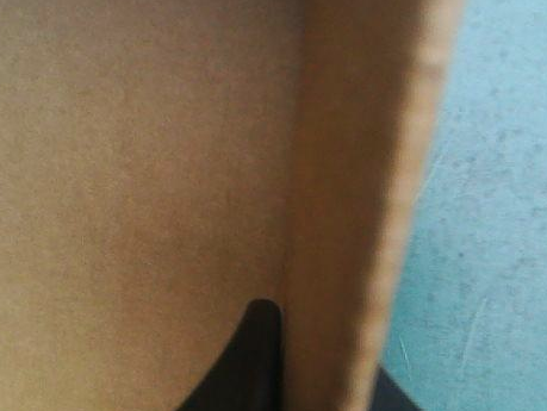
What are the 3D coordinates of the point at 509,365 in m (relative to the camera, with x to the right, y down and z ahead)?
(0.091, 0.061, 0.229)

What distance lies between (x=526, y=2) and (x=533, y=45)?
17 mm

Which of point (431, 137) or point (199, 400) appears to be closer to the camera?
point (199, 400)

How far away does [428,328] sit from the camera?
0.764 feet

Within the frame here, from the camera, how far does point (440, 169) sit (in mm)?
233

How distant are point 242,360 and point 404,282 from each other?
15.2 centimetres

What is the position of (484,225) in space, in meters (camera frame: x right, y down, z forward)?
(0.083, 0.008, 0.231)

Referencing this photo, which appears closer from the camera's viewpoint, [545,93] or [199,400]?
[199,400]

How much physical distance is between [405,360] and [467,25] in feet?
0.44

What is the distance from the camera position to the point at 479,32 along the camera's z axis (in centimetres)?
23.2

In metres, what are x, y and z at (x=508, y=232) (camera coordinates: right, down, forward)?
(0.092, 0.011, 0.230)

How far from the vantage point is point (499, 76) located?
0.758 ft

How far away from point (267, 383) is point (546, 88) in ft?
0.62

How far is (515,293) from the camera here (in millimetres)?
229

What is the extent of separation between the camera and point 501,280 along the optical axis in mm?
230

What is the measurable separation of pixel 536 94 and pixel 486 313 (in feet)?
0.29

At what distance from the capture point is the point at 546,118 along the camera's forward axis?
22.8 centimetres

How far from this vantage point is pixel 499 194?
0.755ft

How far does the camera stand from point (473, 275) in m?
0.23

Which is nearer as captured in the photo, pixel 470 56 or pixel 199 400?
pixel 199 400

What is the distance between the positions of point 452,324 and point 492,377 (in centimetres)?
2.5
